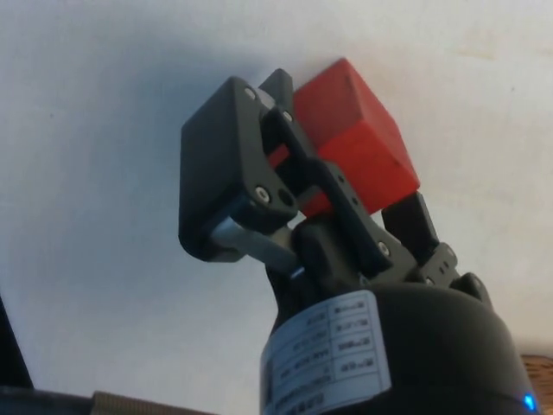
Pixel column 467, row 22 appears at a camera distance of 23.1 centimeters.
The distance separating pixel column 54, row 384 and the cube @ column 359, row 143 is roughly 33.7 centimeters.
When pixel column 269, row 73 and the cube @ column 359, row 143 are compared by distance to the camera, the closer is the cube @ column 359, row 143.
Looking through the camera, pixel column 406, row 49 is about 23.9 centimeters away.
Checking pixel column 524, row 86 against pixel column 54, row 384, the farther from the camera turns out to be pixel column 54, row 384.
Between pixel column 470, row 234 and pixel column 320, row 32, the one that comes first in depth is pixel column 320, row 32.
